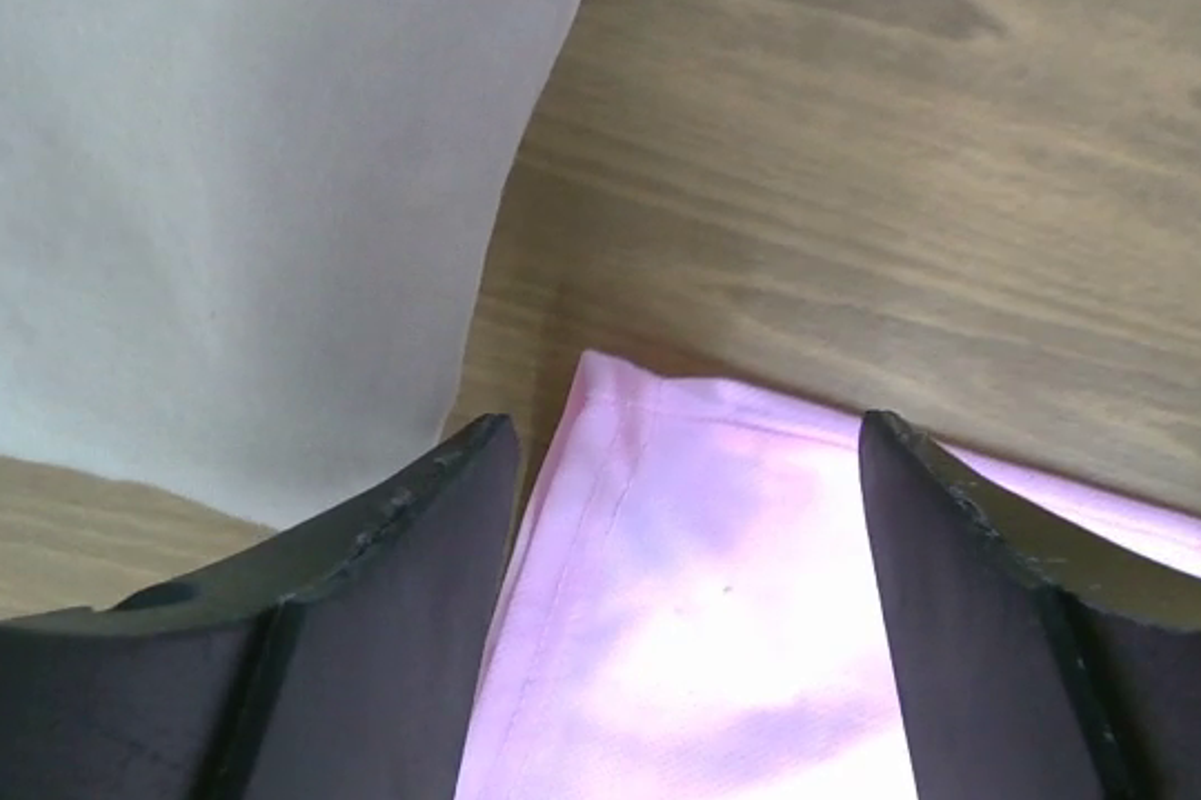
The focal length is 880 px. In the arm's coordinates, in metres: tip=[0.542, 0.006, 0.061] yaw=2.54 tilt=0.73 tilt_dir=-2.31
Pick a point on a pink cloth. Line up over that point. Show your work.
Pink cloth: at (690, 690)
Going straight down, the gripper lands at: (663, 363)
Offset right in the image ≈ 0.006 m
Offset up in the image ≈ -0.083 m
Image right, in the arm's axes = (cos(yaw), sin(yaw)) = (cos(2.54), sin(2.54)) = (-0.824, 0.566)
Image up, in the arm's axes = (-sin(yaw), cos(yaw)) = (-0.566, -0.824)
Move = offset right * image right + offset up * image up = 0.006 * (-0.824, 0.566) + (-0.083) * (-0.566, -0.824) = (0.042, 0.072) m
Target = tip + move = (0.542, 0.006) + (0.042, 0.072) = (0.584, 0.078) m
Length of the move = sqrt(0.042^2 + 0.072^2) = 0.083 m
Already lined up (within 0.02 m)? 0.083 >= 0.02, so no
